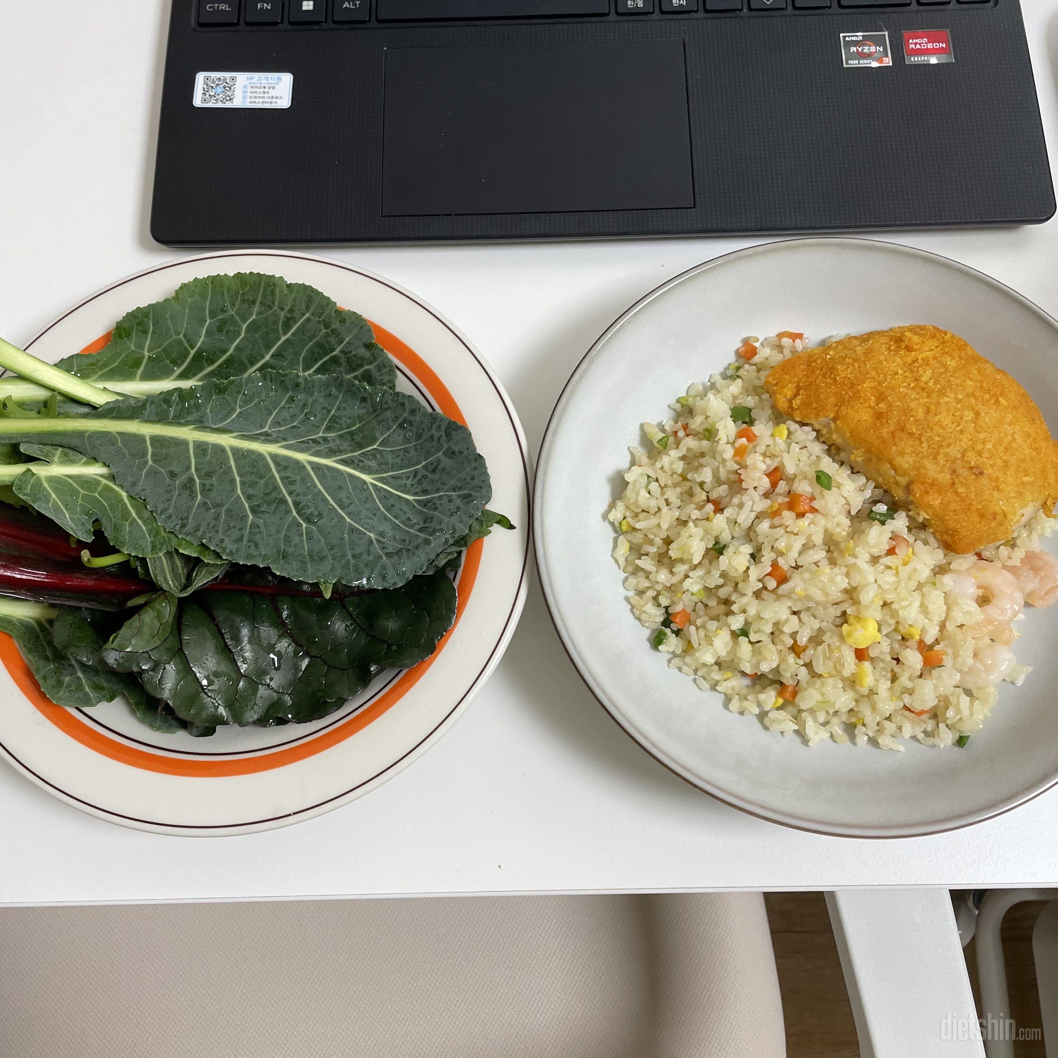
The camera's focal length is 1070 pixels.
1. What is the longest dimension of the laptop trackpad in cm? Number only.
12.6
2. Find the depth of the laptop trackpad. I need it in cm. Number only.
44.8
